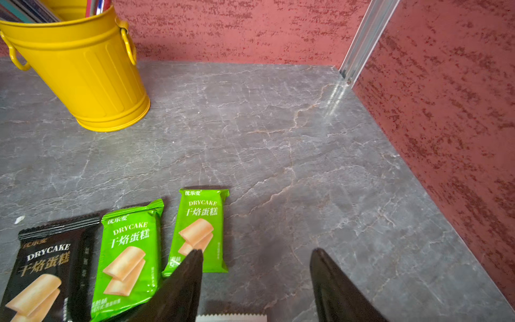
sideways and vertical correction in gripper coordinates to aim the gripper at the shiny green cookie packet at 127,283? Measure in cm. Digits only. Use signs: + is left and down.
[+9.7, +5.3]
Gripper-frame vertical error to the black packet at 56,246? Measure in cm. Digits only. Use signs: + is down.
+3.6
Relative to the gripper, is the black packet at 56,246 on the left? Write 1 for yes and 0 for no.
1
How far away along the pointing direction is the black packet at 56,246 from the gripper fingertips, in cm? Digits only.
3.6
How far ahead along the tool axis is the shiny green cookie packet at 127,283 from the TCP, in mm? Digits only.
20
